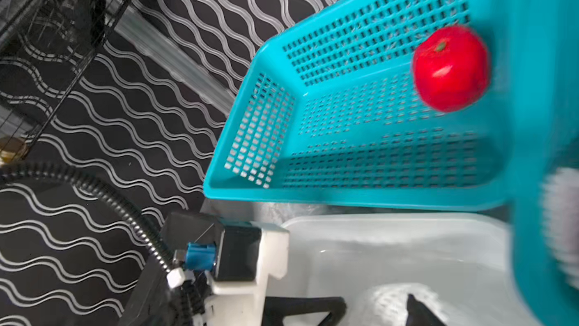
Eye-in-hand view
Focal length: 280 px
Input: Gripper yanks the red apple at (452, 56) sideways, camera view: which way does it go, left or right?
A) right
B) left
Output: B)
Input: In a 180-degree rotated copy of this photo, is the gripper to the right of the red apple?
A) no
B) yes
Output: B)
